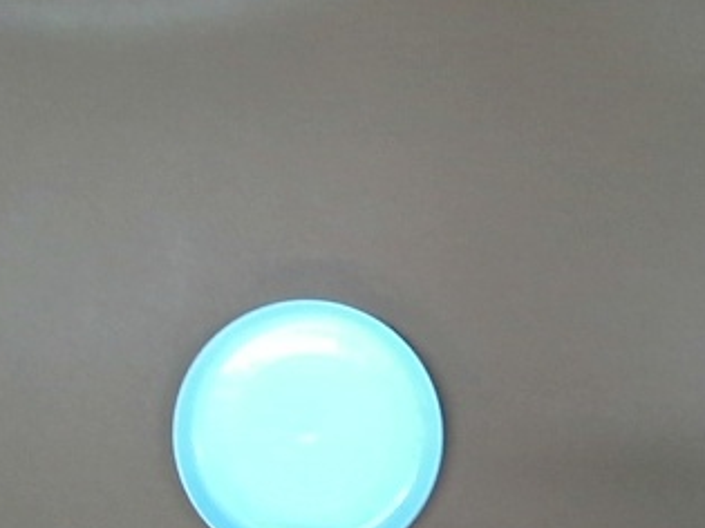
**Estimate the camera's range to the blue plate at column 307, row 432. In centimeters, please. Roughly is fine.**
60 cm.

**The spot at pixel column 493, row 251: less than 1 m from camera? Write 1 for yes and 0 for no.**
1

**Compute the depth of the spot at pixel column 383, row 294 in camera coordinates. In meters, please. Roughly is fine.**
0.61 m.

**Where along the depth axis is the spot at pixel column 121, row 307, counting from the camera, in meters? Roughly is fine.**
0.63 m.

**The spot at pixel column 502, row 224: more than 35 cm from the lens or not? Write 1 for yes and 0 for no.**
1

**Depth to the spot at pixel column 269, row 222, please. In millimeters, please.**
626 mm.

